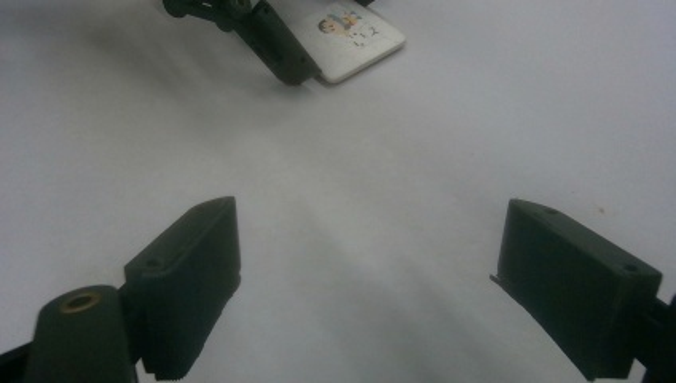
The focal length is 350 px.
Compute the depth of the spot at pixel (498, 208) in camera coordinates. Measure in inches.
Around 6.1 inches.
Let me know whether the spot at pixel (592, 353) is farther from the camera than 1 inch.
Yes.
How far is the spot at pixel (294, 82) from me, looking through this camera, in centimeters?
Around 18.2 centimeters.
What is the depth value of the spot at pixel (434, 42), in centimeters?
Around 20.9 centimeters.
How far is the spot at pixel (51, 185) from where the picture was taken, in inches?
Around 6.4 inches.
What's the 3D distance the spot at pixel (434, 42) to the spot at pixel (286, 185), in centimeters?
Around 13.0 centimeters.
